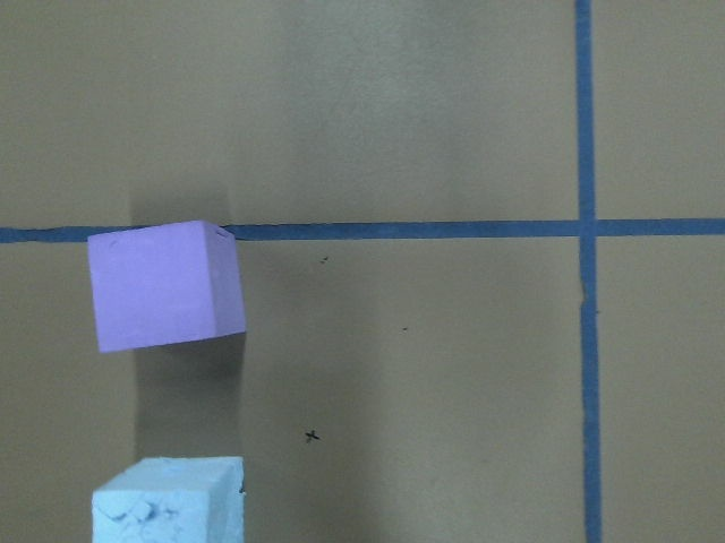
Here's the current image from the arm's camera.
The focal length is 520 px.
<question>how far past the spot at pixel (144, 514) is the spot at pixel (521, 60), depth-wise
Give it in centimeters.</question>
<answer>7.0 cm</answer>
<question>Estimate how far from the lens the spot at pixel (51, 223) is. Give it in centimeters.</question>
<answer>32.3 cm</answer>
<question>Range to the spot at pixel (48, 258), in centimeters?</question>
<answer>32.3 cm</answer>
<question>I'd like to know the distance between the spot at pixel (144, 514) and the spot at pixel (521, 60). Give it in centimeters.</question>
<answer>32.9 cm</answer>
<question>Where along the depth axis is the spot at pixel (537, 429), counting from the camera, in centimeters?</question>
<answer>31.0 cm</answer>
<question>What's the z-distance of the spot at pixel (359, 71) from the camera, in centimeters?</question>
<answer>32.5 cm</answer>
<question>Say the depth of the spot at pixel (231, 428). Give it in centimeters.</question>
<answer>31.5 cm</answer>
